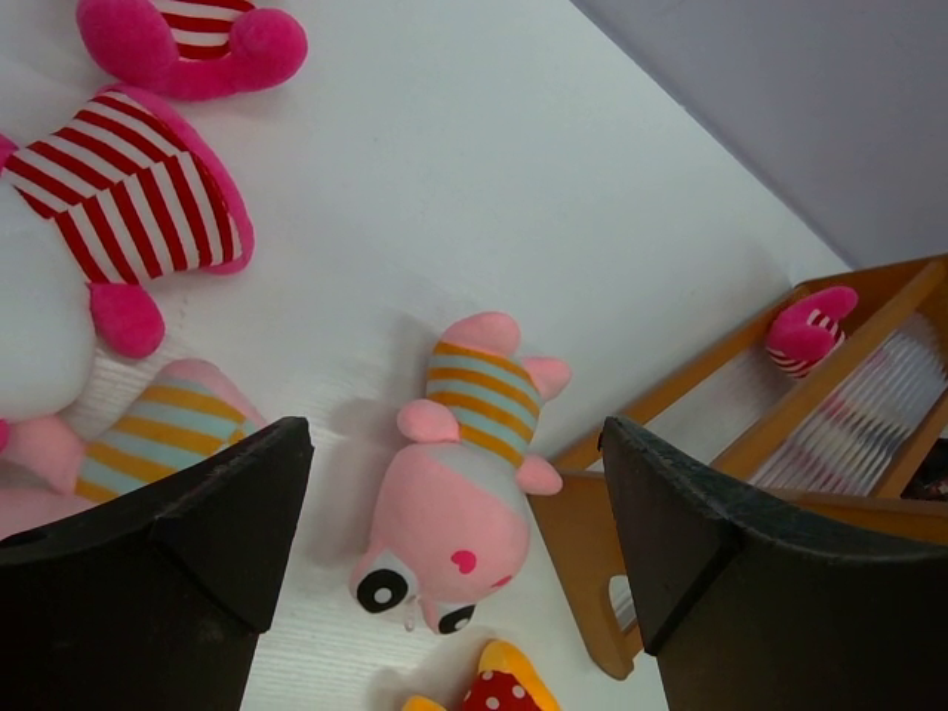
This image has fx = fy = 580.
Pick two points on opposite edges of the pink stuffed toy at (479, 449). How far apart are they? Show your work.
Real span ≈ 19.9 cm
Edges: (429, 625), (516, 323)
Apparent span = √((516 − 429)² + (625 − 323)²) = 314 px
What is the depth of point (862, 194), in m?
0.686
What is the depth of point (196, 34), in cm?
30.0
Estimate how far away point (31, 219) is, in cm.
23.8
